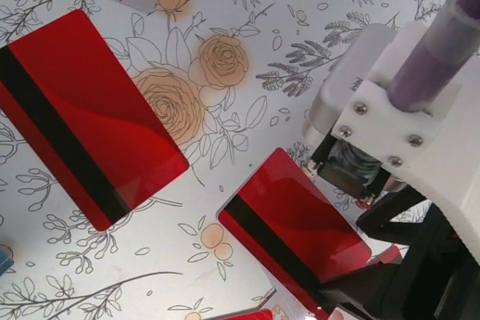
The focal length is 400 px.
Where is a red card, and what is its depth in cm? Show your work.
Position in the image: (58, 84)
Endpoints: (24, 36), (142, 202)
Span in pixels = sqrt((142 - 24)**2 + (202 - 36)**2) = 204 px
True span ~ 8.5 cm
Depth = focal length * true span / span in pixels = 400 * 8.5 / 204 = 16.7 cm
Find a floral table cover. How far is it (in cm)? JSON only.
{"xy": [228, 59], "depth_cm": 20.4}
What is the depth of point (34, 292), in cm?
16.9
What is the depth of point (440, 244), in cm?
13.7
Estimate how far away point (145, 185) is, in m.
0.19
